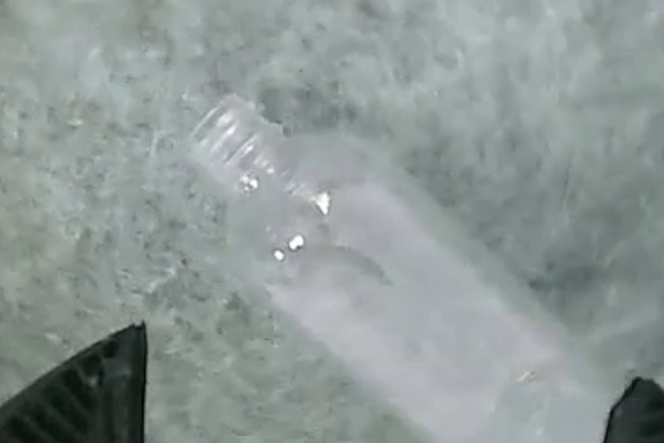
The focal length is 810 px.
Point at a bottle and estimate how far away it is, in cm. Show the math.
Pixel: (348, 251)
Endpoints: (343, 360), (457, 229)
Apparent size = sqrt((457 - 343)^2 + (360 - 229)^2) = 174 px
Physical size: about 4.5 cm
Distance = focal length * physical size / apparent size = 810 * 4.5 / 174 = 20.9 cm
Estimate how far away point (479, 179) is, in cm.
18.9
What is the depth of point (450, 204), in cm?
19.2
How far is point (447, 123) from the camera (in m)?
0.184
